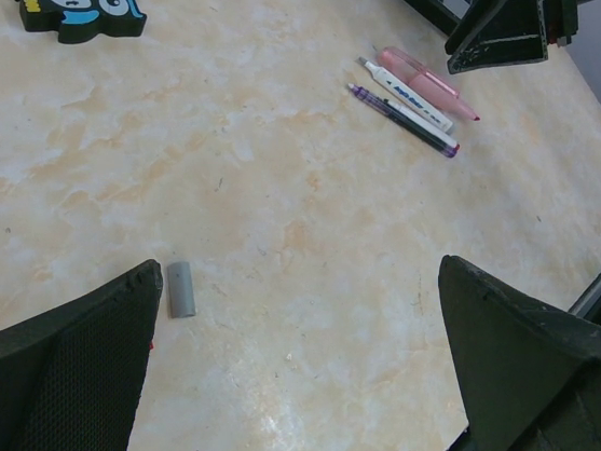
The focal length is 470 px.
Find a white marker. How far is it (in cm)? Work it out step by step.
Location: (382, 77)
Edges: (360, 58), (452, 130)
Span in the image = √((452 − 360)² + (130 − 58)²) = 117 px
Real span ≈ 10.8 cm
Distance from the camera = focal length × real span / span in the image = 470 × 10.8 / 117 = 43.4 cm
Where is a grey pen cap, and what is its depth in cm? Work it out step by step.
Location: (179, 269)
Edges: (177, 262), (183, 317)
Span in the image = √((183 − 177)² + (317 − 262)²) = 55 px
Real span ≈ 3.1 cm
Distance from the camera = focal length × real span / span in the image = 470 × 3.1 / 55 = 26.5 cm
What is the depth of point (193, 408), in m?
0.25
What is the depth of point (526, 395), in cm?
9.1
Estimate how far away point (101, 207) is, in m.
0.26
